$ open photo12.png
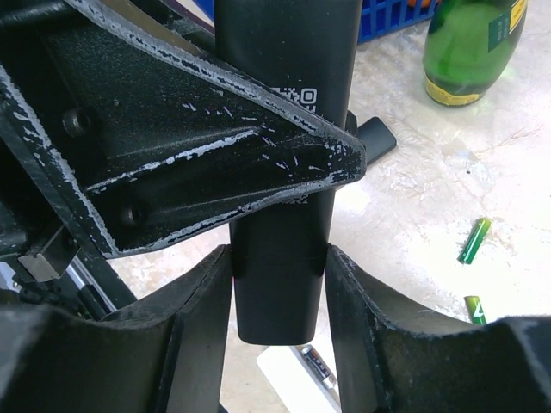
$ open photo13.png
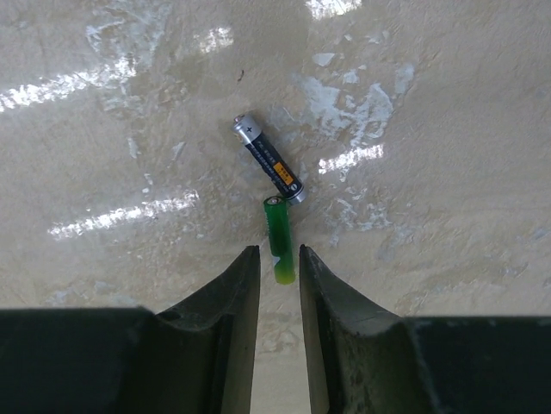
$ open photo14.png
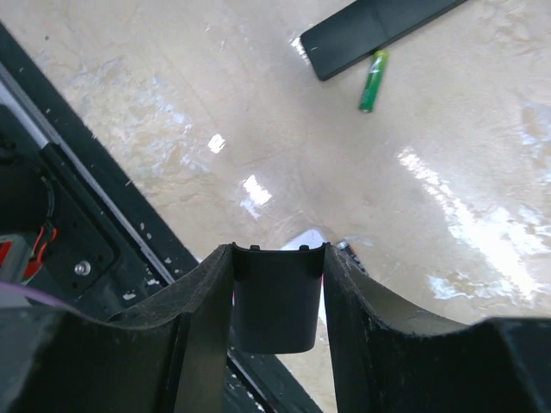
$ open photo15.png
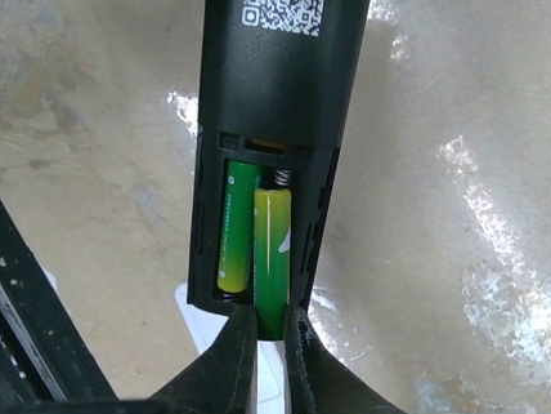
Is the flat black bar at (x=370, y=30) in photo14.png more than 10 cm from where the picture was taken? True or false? true
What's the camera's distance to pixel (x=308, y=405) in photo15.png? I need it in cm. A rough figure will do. 7 cm
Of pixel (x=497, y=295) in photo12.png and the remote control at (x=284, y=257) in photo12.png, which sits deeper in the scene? pixel (x=497, y=295) in photo12.png
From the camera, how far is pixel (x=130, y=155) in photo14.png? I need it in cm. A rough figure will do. 30 cm
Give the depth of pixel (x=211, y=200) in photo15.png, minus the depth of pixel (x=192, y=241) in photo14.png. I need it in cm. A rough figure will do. -15 cm
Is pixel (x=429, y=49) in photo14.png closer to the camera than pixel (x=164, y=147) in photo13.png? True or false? false
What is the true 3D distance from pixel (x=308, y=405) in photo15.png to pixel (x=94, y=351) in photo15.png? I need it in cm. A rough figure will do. 21 cm
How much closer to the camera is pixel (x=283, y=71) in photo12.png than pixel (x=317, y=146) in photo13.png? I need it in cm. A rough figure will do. 5 cm
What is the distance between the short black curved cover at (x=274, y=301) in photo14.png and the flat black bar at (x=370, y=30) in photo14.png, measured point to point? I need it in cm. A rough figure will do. 20 cm
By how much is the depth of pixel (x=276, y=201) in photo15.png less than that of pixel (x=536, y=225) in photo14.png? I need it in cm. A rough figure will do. 10 cm
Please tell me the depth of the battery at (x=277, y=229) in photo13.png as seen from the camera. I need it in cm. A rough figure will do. 15 cm
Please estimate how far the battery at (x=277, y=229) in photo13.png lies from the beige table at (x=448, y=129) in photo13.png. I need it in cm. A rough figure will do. 8 cm
